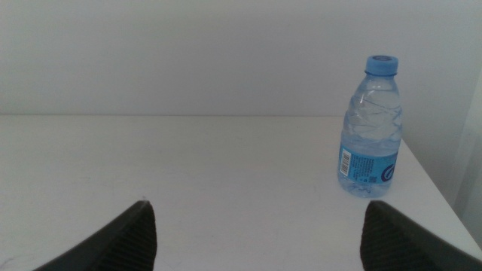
**How far is the blue cap beyond where the jaws currently end, along the gripper axis?**
254 mm

**Compared with the jaws, is the blue cap on the left or the right?**
right

